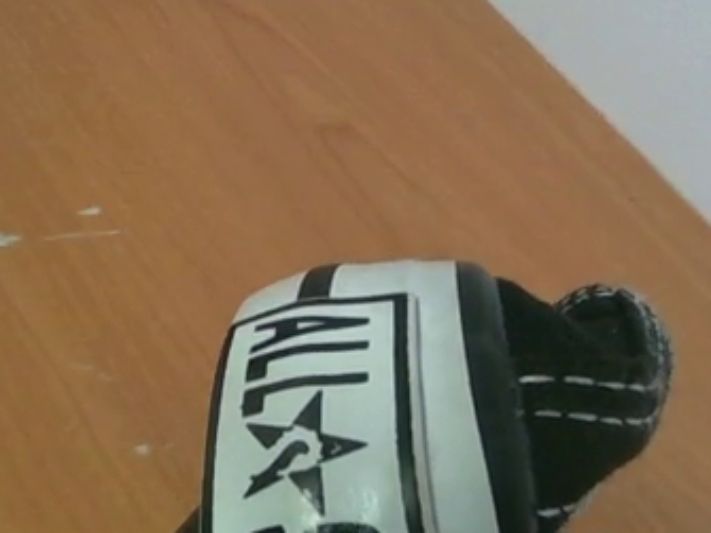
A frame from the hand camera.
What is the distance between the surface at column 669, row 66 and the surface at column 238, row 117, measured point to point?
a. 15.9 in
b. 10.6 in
b. 10.6 in
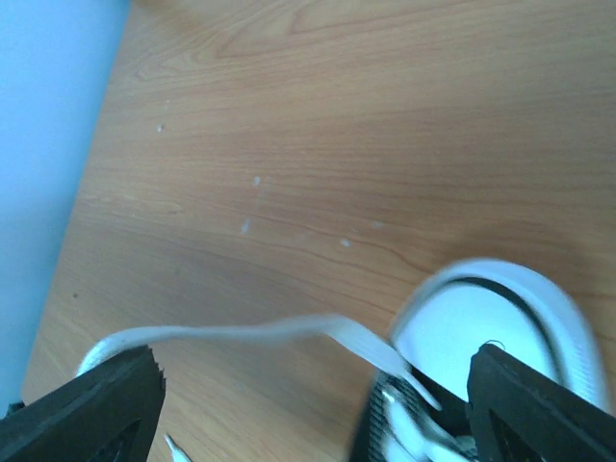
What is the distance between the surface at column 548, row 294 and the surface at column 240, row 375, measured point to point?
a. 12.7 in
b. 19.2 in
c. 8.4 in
c. 8.4 in
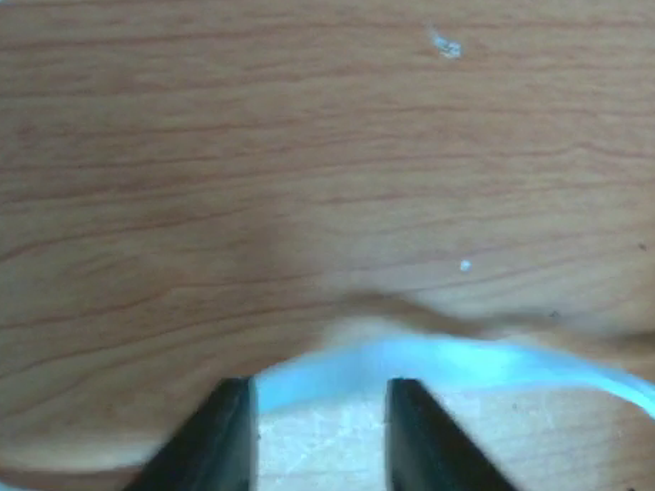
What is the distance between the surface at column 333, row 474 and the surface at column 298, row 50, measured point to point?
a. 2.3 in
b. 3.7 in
b. 3.7 in
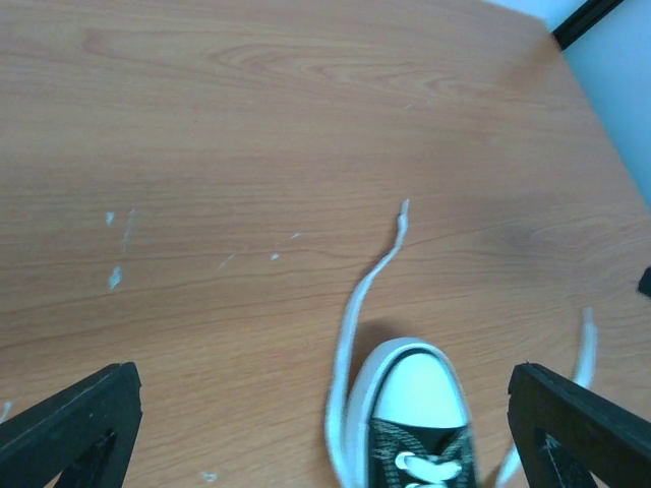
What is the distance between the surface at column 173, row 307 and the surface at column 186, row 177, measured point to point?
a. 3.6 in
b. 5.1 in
a. 3.6 in
